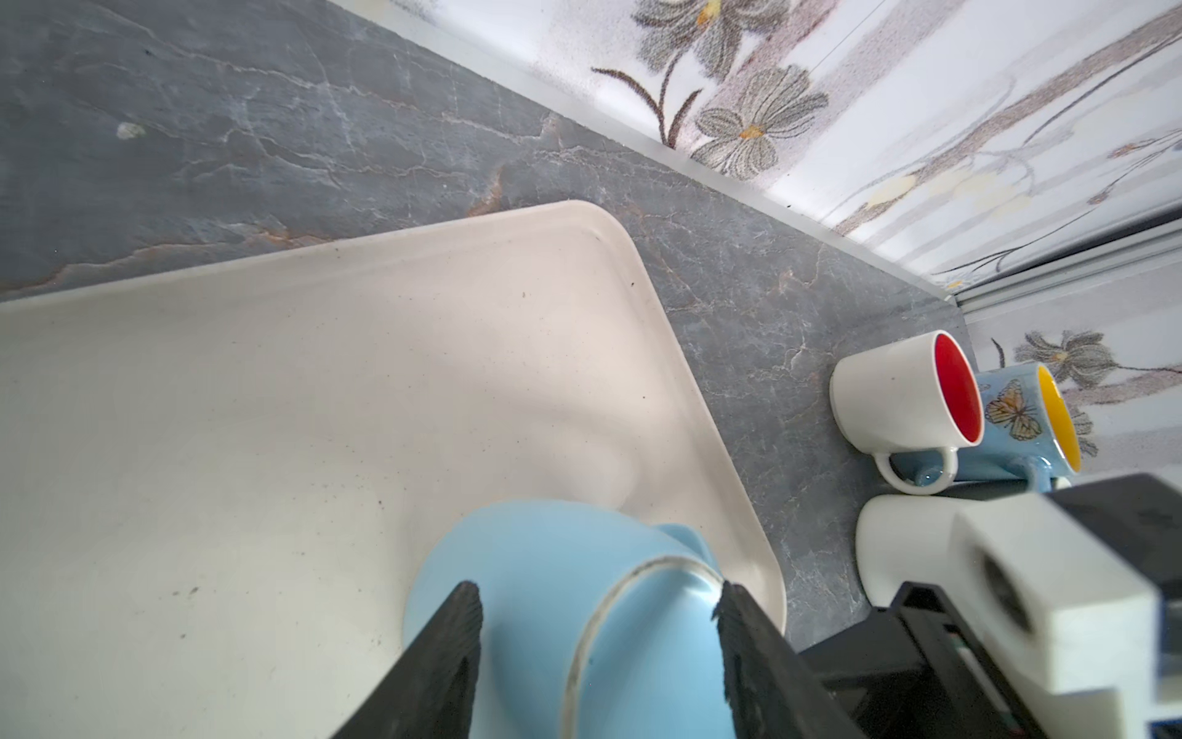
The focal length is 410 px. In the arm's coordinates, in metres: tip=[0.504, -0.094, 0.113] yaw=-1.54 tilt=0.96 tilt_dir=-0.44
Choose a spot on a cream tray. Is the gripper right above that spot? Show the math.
Cream tray: at (257, 415)
Spot straight below the gripper: (471, 569)
Error right in the image ≈ -0.080 m
Error up in the image ≈ 0.051 m
Image right, in the arm's axes = (cos(yaw), sin(yaw)) = (cos(-1.54), sin(-1.54)) = (0.031, -1.000)
Image up, in the arm's axes = (-sin(yaw), cos(yaw)) = (1.000, 0.031)
Move = error right · image right + error up · image up = -0.080 · (0.031, -1.000) + 0.051 · (1.000, 0.031) = (0.049, 0.082) m
New position = tip + move = (0.504, -0.094) + (0.049, 0.082) = (0.553, -0.012) m
Length of the move = √(0.049² + 0.082²) = 0.096 m
Lined up (within 0.02 m)? 0.096 ≥ 0.02, so no
